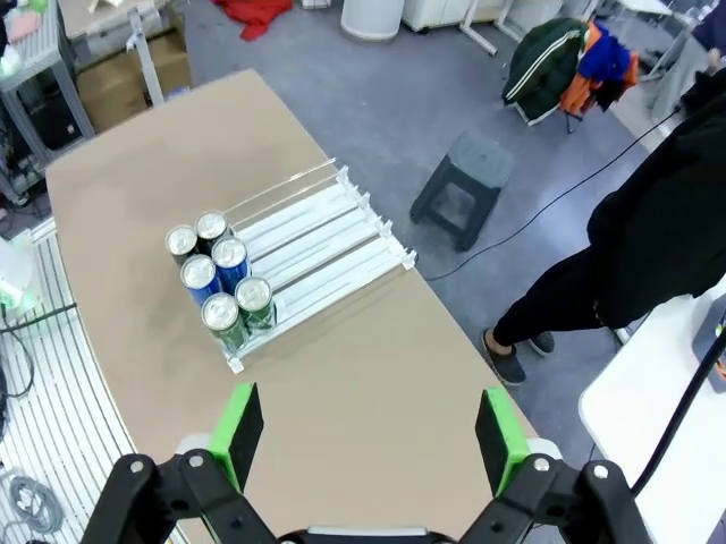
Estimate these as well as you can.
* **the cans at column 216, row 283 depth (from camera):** 57.7 cm
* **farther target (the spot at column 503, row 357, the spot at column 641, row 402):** the spot at column 503, row 357
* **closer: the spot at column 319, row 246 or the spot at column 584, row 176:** the spot at column 319, row 246
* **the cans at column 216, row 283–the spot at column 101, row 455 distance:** 47.5 cm
